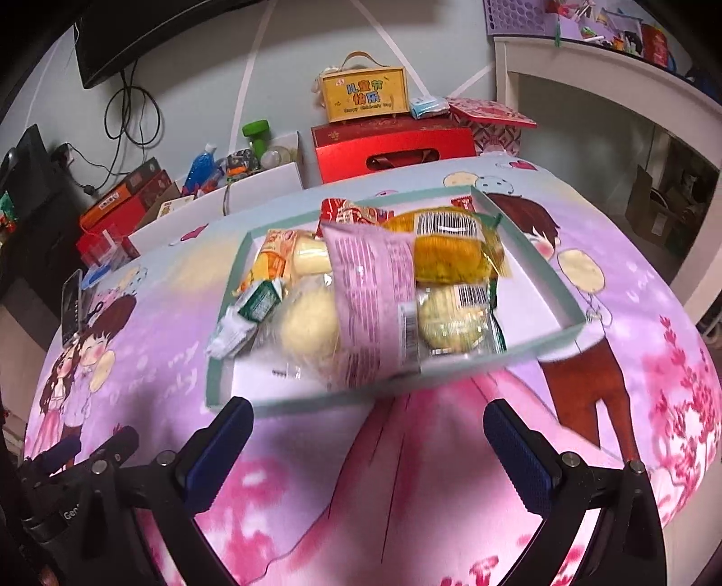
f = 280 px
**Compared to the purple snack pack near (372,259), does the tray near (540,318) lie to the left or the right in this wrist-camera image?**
right

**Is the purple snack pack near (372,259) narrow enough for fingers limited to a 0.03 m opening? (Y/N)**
N.

